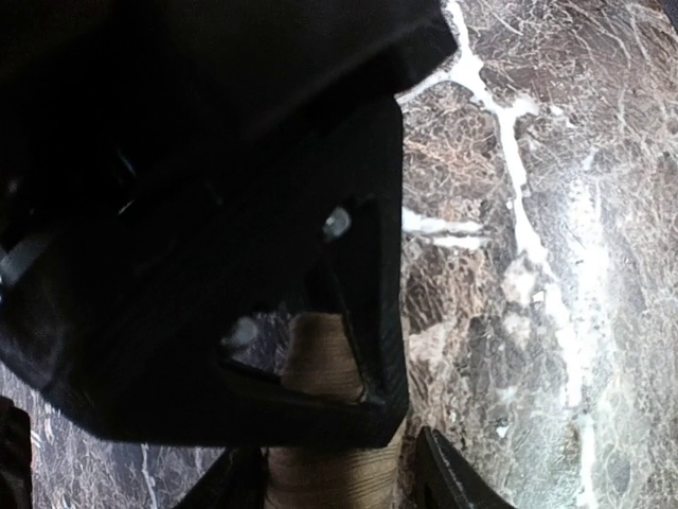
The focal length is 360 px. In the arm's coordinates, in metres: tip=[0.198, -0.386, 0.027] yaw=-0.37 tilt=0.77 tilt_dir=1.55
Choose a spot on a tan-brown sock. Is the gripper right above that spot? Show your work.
Tan-brown sock: pixel (352, 479)
Going straight down, the gripper lands at: (338, 445)
Gap right in the image ≈ 0.007 m
Gap up in the image ≈ -0.007 m
Image right, in the arm's axes = (cos(yaw), sin(yaw)) = (cos(-0.37), sin(-0.37)) = (0.932, -0.362)
Image up, in the arm's axes = (-sin(yaw), cos(yaw)) = (0.362, 0.932)
Move = gap right * image right + gap up * image up = 0.007 * (0.932, -0.362) + (-0.007) * (0.362, 0.932) = (0.004, -0.009) m
Goal = tip + move = (0.198, -0.386) + (0.004, -0.009) = (0.202, -0.395) m
Length of the move = sqrt(0.004^2 + (-0.009)^2) = 0.010 m
Lined up (within 0.02 m)? 0.010 < 0.02, so yes
